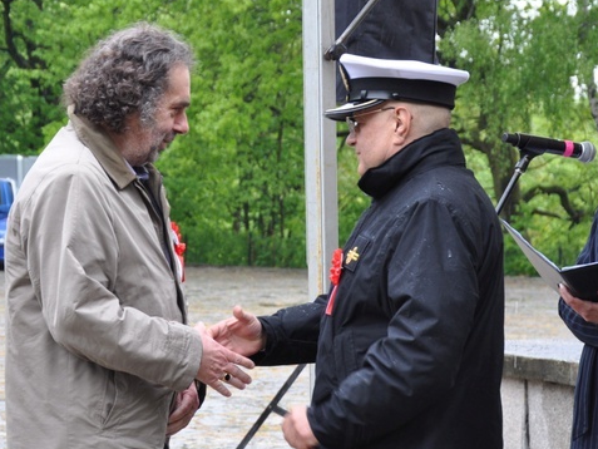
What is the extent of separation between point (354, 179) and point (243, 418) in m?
22.2

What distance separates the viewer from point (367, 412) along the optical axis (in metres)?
2.93

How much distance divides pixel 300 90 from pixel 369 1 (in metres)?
24.8

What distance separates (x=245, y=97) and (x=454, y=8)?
4.97 m

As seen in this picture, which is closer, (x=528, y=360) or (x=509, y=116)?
(x=528, y=360)

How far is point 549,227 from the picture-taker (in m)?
32.5

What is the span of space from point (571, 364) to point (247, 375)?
3.15m

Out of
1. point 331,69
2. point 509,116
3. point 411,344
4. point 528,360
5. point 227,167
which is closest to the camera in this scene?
point 411,344

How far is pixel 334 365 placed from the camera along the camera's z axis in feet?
10.3

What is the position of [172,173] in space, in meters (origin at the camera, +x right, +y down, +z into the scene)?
(-2.96, -1.19, 30.29)

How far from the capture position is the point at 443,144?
10.5ft

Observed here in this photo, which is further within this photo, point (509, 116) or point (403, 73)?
point (509, 116)

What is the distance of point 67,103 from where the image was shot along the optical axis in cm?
356

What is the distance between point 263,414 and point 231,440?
171cm

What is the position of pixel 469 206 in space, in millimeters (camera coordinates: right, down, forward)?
(402, -43, 3068)

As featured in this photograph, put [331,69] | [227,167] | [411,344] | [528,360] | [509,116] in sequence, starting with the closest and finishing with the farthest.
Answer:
[411,344] < [331,69] < [528,360] < [509,116] < [227,167]

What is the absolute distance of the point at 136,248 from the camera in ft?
11.0

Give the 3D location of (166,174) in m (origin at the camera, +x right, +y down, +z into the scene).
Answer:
(-3.15, -1.17, 30.73)

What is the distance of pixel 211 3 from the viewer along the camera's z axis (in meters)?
27.9

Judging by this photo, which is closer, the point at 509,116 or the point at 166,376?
the point at 166,376

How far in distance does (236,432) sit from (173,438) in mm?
537

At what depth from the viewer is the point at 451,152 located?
10.5 feet

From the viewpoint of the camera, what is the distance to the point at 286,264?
29.7 m
